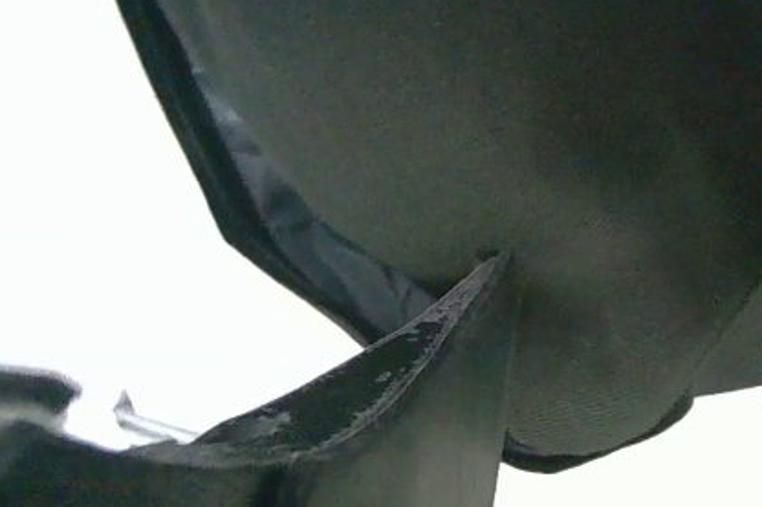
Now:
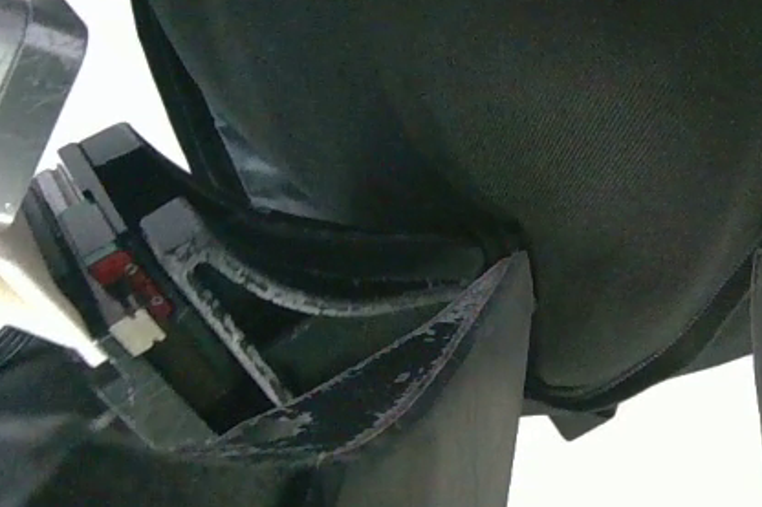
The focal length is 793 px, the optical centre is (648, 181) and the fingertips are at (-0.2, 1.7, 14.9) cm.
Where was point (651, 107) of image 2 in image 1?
[687, 125]
